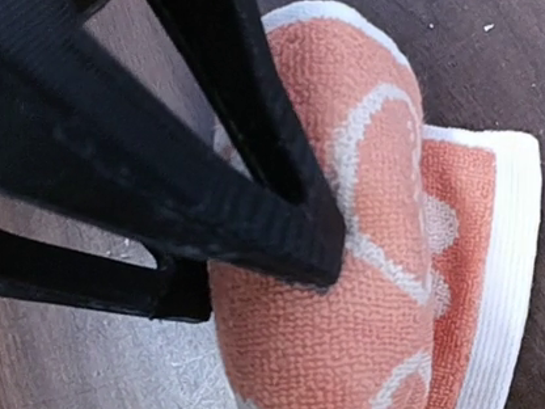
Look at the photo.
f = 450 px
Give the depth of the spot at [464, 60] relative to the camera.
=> roughly 14.0 cm
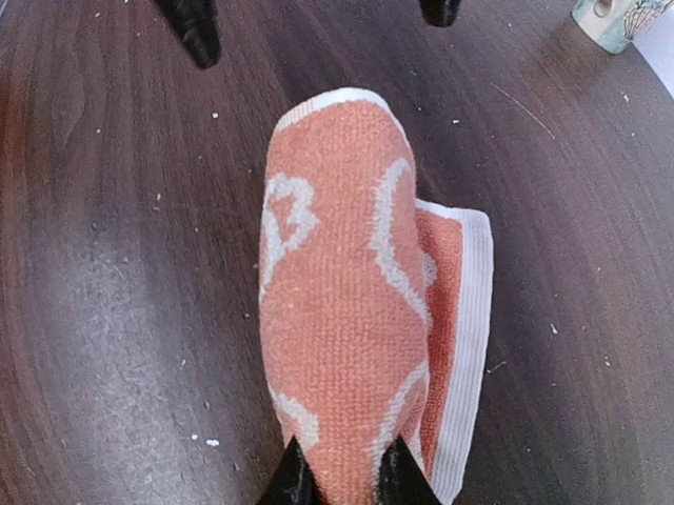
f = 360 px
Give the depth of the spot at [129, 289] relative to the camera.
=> roughly 12.4 cm
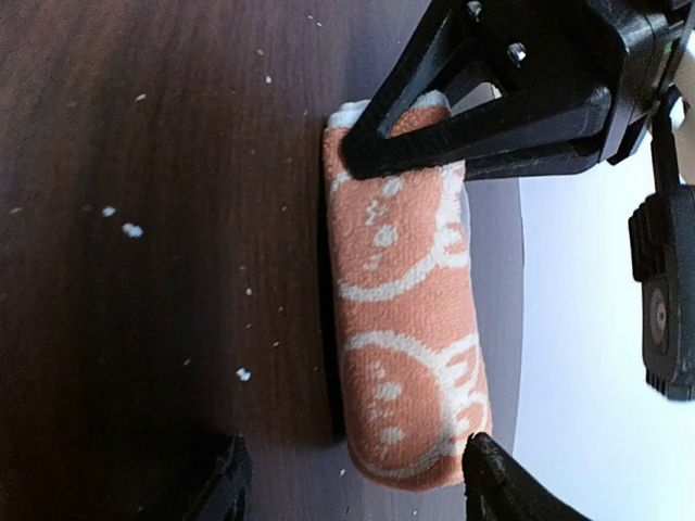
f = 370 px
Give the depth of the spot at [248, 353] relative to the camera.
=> roughly 10.0 cm
